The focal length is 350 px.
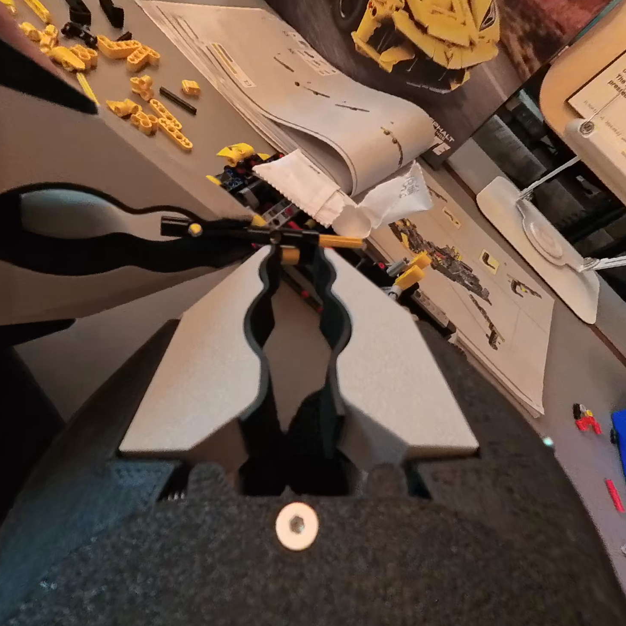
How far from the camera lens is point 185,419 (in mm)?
70

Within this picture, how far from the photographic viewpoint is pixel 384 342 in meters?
0.089

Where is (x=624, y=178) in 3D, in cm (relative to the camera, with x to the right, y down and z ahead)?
(31.1, -13.7, 34.5)

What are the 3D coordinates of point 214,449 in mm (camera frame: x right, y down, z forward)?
(-19, 25, 67)

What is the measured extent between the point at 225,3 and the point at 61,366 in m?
0.446

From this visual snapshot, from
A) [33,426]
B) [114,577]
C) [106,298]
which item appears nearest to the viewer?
[114,577]

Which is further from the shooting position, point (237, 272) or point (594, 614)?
point (237, 272)

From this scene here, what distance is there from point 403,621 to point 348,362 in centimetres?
4.6

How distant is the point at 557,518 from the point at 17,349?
0.195 metres

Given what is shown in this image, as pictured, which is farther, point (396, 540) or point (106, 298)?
point (106, 298)

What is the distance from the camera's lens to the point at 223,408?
7.2 cm

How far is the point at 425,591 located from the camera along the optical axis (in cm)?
4.7

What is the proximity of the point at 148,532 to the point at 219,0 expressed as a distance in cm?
51.4

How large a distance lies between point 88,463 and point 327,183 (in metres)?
0.233

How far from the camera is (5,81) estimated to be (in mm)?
68

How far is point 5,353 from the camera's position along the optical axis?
0.451 ft

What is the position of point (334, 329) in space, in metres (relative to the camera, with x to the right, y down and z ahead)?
(0.006, 0.005, 0.106)

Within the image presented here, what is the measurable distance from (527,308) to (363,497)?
0.412 m

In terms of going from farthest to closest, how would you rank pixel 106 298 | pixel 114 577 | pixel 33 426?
pixel 33 426 → pixel 106 298 → pixel 114 577

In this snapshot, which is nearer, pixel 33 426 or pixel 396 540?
pixel 396 540

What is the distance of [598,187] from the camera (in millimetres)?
1712

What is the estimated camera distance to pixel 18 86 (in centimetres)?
7.0

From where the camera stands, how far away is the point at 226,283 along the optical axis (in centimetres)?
10.9
